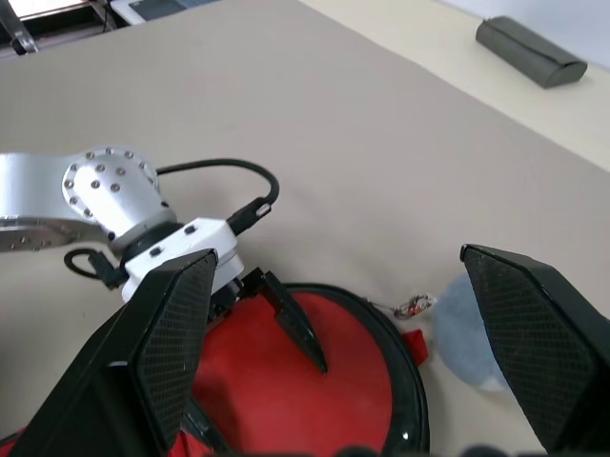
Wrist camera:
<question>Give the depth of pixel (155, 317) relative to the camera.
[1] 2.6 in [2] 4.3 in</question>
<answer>[1] 2.6 in</answer>
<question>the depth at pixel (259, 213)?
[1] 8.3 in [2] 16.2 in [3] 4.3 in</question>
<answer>[1] 8.3 in</answer>
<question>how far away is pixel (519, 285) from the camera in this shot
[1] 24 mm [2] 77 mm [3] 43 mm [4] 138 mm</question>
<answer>[2] 77 mm</answer>
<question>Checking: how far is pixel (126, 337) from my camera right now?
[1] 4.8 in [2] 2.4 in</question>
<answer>[2] 2.4 in</answer>
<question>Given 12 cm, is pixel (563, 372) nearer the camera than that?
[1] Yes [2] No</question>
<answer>[1] Yes</answer>
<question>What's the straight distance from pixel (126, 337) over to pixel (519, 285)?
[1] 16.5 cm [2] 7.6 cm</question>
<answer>[2] 7.6 cm</answer>
